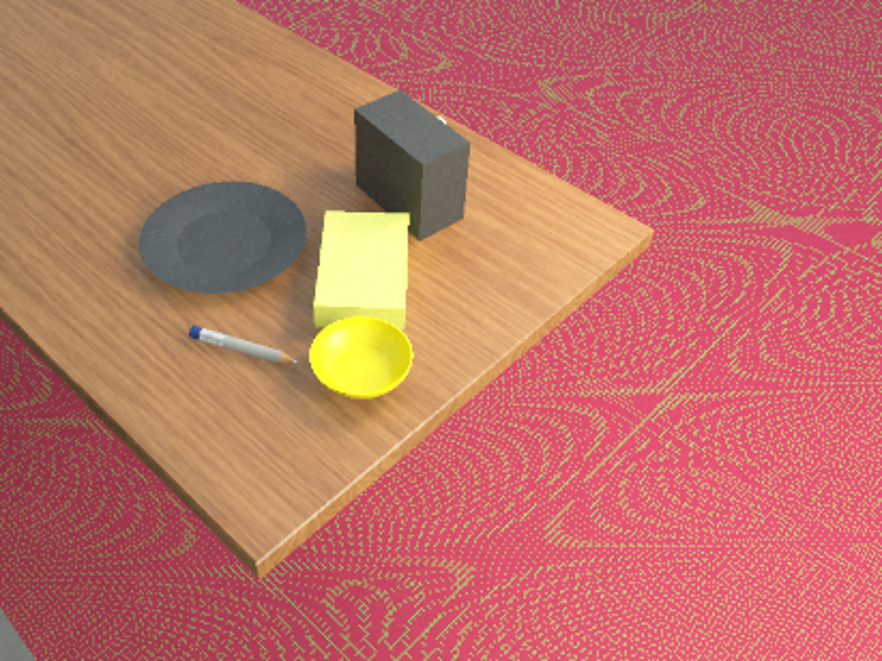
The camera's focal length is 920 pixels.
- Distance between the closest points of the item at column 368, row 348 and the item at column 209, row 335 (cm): 2.3 cm
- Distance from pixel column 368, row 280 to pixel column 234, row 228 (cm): 20.4 cm
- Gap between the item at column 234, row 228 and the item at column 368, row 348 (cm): 11.2 cm
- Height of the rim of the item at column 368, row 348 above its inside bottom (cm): 2.6 cm
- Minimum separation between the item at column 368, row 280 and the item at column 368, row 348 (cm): 1.2 cm
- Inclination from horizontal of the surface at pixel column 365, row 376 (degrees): 0°
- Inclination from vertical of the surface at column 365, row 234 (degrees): 90°
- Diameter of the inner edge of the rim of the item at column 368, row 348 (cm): 10.1 cm
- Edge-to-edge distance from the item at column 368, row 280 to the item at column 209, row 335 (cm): 5.3 cm
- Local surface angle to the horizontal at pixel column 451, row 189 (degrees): 90°
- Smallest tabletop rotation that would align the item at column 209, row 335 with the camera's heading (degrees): 75°
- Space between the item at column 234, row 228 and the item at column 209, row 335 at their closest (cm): 4.4 cm
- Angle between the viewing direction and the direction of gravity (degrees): 42°
